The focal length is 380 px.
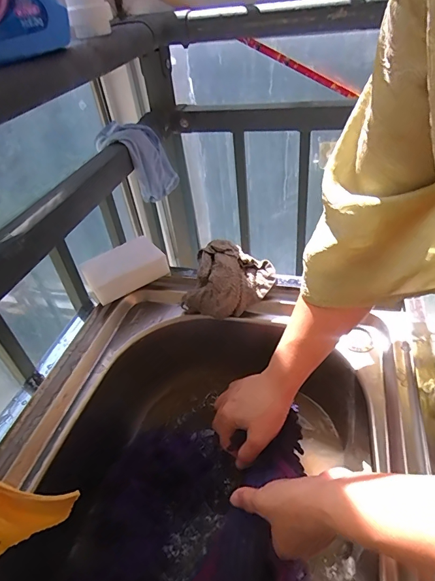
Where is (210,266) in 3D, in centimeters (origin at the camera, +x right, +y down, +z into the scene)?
(-0.8, -3.1, 49.5)

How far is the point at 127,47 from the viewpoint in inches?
21.40

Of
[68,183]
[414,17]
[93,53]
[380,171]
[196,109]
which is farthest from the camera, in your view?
[196,109]

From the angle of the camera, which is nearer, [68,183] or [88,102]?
[68,183]

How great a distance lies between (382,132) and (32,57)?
0.352 meters

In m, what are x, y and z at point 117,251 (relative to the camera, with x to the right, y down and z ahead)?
(-0.142, -0.057, 0.551)

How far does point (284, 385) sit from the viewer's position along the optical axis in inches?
15.73

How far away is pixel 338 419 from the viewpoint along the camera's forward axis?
0.484 meters

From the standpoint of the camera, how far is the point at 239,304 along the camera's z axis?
0.490 m

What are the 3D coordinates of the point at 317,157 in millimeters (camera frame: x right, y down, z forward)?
(226, -302, 854)

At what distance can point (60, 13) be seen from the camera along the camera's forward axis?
0.407 metres

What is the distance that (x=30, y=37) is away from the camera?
38.3cm

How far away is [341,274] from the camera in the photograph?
347 mm

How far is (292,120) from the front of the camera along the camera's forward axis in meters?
0.687

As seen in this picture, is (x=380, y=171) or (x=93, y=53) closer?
(x=380, y=171)

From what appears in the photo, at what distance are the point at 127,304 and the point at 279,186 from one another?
1.749 ft

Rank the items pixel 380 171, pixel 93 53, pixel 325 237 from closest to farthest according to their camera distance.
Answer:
1. pixel 380 171
2. pixel 325 237
3. pixel 93 53

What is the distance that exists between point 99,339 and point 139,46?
433 millimetres

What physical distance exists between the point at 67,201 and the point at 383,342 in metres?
0.428

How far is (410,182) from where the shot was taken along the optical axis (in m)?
0.292

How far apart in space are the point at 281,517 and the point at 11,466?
0.855 feet

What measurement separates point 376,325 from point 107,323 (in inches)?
13.55

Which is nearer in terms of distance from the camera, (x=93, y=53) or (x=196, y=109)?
(x=93, y=53)
